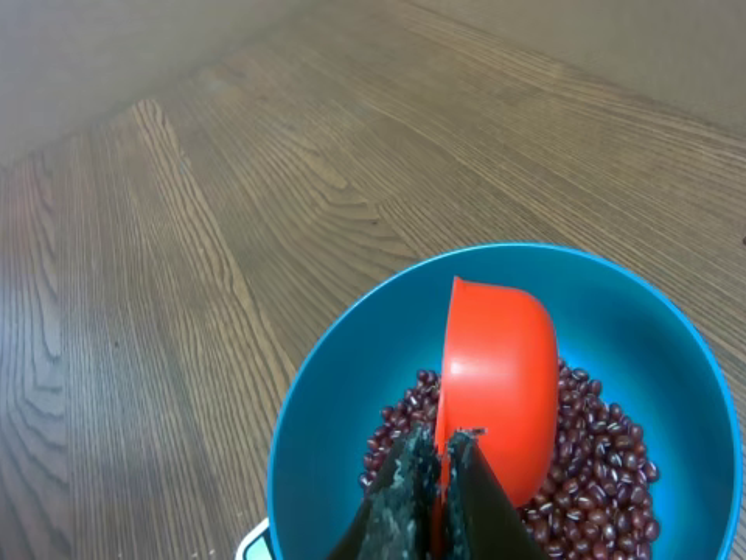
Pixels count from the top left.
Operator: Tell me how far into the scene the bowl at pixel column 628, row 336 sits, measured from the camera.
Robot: Approximately 21.7 cm.
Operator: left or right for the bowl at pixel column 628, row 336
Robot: Going by the photo, right.
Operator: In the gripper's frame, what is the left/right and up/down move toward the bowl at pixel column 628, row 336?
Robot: You'd move 7.6 cm right and 4.2 cm down.
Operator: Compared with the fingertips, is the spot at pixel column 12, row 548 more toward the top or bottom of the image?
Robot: The spot at pixel column 12, row 548 is closer to the bottom edge than the fingertips.
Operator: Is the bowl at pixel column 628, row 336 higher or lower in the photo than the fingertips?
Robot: The bowl at pixel column 628, row 336 is higher in the photo.
